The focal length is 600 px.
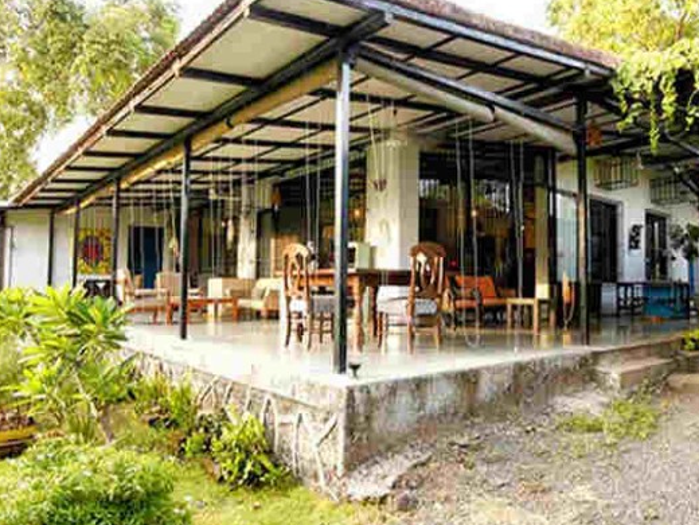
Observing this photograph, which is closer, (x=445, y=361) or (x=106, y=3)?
(x=445, y=361)

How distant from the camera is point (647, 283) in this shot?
10869 millimetres

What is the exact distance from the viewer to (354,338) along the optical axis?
6.02 meters

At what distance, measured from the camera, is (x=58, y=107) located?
18.2m

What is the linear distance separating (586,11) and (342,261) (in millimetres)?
10571

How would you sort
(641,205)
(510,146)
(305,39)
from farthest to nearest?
(641,205) > (510,146) > (305,39)

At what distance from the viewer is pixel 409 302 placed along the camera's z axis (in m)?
5.30

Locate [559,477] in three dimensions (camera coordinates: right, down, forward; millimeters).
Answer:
(1301, 1325, 3691)

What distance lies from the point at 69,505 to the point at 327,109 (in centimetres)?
544

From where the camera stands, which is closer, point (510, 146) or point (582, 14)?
point (510, 146)

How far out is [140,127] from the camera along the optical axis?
6.94m

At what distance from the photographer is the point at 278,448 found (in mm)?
4218

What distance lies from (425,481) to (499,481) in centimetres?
45

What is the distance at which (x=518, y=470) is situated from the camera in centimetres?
382

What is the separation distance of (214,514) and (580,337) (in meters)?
4.53

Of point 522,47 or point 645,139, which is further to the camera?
point 645,139

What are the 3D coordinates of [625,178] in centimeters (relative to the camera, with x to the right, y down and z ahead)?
(519, -157, 1127)

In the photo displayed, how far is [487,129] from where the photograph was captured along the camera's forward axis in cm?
802

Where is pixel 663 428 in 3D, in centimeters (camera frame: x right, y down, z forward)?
(236, 125, 448)

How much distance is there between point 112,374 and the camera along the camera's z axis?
4.51 meters

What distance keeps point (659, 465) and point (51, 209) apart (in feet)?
47.1

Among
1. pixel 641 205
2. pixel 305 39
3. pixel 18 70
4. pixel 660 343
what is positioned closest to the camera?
pixel 305 39

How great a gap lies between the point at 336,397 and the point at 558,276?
6991 mm
